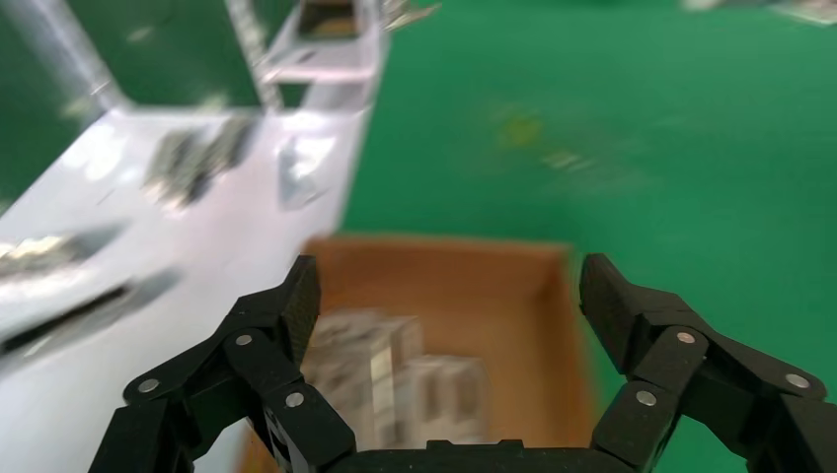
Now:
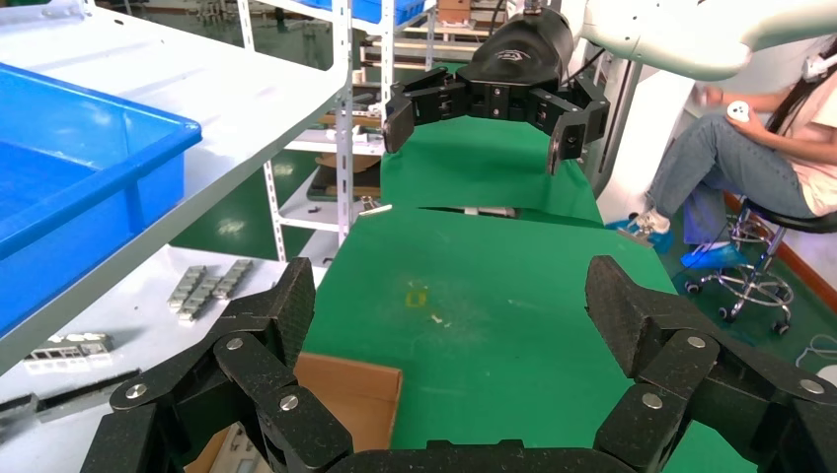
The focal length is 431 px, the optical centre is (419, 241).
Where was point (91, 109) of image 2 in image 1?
out of view
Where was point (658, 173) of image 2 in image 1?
out of view
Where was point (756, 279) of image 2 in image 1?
out of view
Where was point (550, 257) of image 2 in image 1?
[696, 55]
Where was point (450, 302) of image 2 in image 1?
[574, 131]
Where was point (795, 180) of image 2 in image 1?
out of view
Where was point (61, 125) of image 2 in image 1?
out of view
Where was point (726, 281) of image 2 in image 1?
hidden
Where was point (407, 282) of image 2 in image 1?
[499, 108]
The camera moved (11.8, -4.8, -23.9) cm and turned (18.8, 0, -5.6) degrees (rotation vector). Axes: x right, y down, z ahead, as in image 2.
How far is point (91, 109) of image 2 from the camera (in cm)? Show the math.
In image 1: out of view, so can't triangulate
Estimated depth ~ 34.2 cm
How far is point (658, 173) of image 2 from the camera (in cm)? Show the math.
In image 1: out of view, so can't triangulate
Estimated depth ~ 206.5 cm
